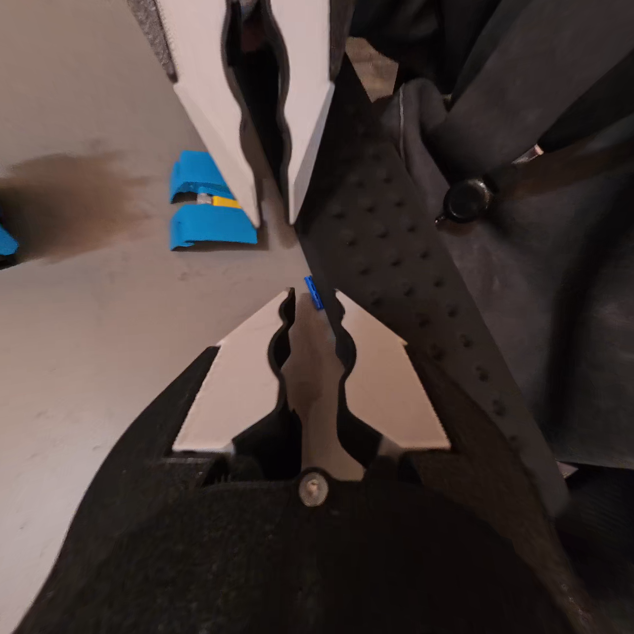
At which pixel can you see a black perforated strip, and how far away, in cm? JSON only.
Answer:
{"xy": [394, 257], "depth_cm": 17.6}

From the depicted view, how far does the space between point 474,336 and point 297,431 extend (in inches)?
4.94

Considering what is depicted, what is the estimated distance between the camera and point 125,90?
0.196 meters

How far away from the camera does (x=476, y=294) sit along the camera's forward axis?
0.739 ft

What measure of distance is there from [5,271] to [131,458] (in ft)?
0.544

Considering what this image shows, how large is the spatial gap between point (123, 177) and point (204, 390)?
0.179 meters

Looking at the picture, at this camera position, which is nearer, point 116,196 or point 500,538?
point 500,538

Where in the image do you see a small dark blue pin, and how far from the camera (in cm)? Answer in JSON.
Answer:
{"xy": [314, 298], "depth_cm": 17.5}

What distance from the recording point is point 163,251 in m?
0.168

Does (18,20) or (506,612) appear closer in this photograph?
(506,612)

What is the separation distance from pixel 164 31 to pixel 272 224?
10.2cm

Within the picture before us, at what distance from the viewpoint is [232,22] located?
0.401ft

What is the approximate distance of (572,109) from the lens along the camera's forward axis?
177 mm

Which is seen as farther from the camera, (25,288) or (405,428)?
(25,288)

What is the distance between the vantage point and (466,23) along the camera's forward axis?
0.769ft

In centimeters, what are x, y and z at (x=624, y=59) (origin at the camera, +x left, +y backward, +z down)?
(-17.6, -15.2, -14.7)

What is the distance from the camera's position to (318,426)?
156 mm

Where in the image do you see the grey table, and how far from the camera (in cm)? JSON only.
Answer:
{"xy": [103, 343], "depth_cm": 14.7}

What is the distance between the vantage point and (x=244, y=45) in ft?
0.522

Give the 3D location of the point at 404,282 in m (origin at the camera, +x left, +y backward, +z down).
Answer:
(-0.057, -0.172, -0.023)
